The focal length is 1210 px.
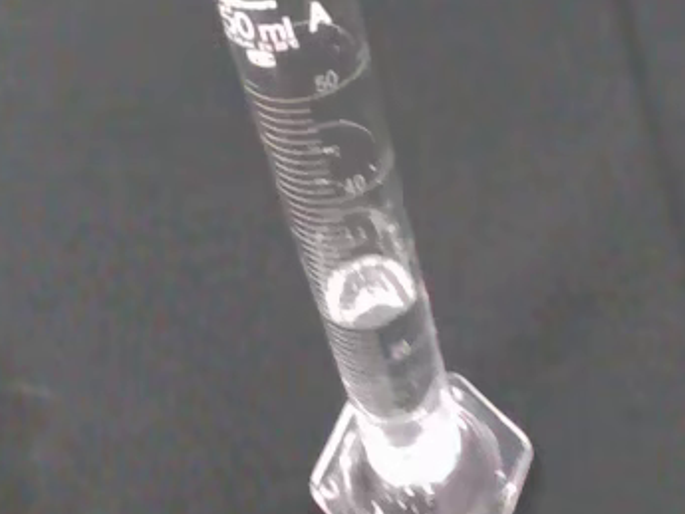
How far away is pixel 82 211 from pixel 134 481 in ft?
0.40

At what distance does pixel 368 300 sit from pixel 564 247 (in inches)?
5.29

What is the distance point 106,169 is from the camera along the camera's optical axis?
1.523ft

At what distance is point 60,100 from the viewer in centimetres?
49.7

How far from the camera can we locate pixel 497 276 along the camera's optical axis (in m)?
0.39

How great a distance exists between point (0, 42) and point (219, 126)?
12.7 cm

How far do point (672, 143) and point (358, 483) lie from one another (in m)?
0.17

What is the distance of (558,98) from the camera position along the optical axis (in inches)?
17.40

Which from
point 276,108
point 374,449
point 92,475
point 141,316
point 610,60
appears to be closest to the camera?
point 276,108

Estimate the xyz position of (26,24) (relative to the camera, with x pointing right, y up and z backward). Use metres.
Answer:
(-0.139, 0.103, -0.538)

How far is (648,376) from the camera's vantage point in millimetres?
356

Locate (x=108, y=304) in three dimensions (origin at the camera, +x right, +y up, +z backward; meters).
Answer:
(-0.079, -0.016, -0.418)

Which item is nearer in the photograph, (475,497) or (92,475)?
(475,497)

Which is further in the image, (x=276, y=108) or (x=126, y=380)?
(x=126, y=380)

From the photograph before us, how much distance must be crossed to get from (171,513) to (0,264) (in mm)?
131

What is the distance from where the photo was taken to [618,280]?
0.38m

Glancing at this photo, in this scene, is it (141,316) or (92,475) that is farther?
(141,316)

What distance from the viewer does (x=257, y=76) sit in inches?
8.98

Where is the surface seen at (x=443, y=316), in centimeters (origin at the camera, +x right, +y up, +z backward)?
(3.2, -1.9, -38.5)

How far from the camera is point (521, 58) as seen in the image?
18.14 inches

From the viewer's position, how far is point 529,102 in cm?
44.4

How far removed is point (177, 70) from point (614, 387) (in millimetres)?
234

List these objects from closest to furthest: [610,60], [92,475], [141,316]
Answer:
1. [92,475]
2. [141,316]
3. [610,60]
